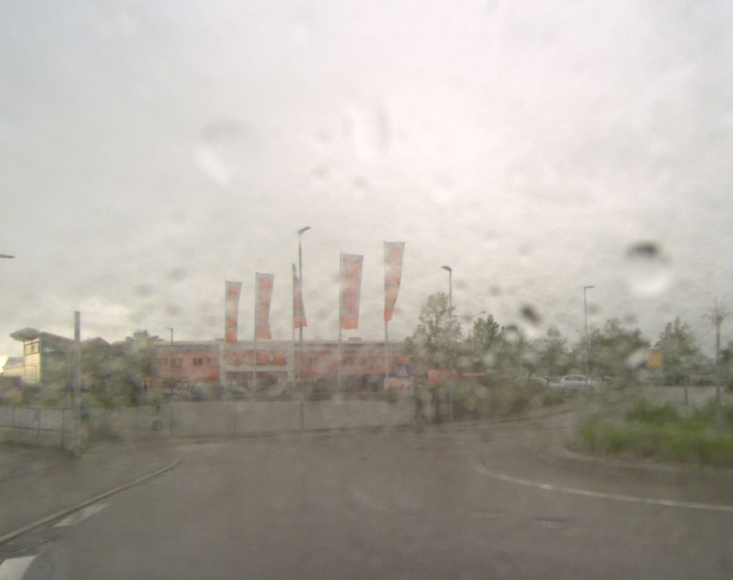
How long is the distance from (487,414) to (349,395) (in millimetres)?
8448

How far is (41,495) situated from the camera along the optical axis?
398 inches

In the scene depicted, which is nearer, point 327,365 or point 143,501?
point 143,501

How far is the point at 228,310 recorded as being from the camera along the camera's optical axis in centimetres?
4057

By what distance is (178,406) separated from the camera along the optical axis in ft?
138

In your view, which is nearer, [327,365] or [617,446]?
[617,446]

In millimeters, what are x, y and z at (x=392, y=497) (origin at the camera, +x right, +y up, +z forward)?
(444, -3345, 8343)

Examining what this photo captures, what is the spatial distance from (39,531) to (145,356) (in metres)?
43.8

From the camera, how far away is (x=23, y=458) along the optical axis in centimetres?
1607

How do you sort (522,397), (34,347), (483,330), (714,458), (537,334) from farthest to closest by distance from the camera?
1. (34,347)
2. (537,334)
3. (483,330)
4. (522,397)
5. (714,458)

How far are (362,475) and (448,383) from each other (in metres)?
20.6

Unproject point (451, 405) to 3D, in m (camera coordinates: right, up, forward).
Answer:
(4.72, -6.14, 28.04)

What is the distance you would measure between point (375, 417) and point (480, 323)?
116 ft

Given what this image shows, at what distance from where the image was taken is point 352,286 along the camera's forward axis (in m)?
32.8

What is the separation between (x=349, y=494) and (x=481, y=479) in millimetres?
2494

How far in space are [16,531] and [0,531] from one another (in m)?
0.21

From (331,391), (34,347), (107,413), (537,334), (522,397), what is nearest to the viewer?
(522,397)

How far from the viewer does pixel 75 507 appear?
353 inches

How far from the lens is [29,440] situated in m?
19.1

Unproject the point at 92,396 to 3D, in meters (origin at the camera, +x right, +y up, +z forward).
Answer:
(-24.57, -10.07, 53.14)

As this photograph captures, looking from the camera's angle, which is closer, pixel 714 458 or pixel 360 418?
pixel 714 458

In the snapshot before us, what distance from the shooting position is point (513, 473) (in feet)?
32.3

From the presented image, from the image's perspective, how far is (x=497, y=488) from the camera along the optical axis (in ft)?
27.8
